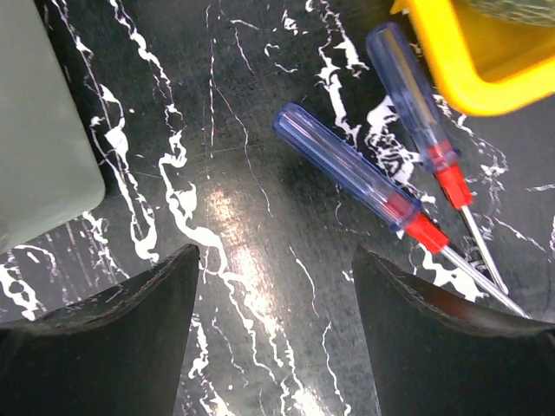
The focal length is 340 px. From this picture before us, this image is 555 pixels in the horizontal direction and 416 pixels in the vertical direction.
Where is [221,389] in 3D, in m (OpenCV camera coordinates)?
(-0.046, 0.139, 0.264)

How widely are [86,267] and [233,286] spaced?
11.7 cm

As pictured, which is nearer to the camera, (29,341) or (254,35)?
(29,341)

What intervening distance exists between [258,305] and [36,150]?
0.531ft

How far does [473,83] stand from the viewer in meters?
0.129

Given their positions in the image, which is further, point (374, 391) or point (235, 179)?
point (374, 391)

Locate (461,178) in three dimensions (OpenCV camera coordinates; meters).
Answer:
(0.103, -0.019, 0.192)

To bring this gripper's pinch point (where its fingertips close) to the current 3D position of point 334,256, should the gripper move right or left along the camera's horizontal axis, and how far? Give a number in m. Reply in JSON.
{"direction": "right", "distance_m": 0.037}

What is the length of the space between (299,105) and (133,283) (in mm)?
144

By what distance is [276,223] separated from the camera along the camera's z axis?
22.3cm

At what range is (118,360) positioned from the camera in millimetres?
75

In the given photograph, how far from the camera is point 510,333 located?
0.163 ft

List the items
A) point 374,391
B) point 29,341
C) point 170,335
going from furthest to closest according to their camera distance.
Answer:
point 374,391, point 170,335, point 29,341

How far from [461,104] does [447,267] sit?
115 millimetres

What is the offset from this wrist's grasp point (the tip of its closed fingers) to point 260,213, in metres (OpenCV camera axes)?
(-0.012, -0.018, 0.074)

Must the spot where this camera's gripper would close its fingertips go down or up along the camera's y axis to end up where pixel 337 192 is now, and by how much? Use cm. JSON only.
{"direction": "up", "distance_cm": 3.1}

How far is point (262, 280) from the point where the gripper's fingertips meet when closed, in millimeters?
91

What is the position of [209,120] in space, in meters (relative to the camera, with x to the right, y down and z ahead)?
(-0.045, -0.057, 0.214)

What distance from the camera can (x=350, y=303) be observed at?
0.228 m

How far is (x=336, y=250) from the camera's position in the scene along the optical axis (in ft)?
0.724

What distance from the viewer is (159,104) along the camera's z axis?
0.711ft

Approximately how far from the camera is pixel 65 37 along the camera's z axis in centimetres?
21.6

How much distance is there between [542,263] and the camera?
201mm

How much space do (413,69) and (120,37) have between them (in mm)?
176

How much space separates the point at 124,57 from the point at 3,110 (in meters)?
0.081

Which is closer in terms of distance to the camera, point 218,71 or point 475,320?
point 475,320

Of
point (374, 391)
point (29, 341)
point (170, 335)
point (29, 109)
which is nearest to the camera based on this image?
point (29, 341)
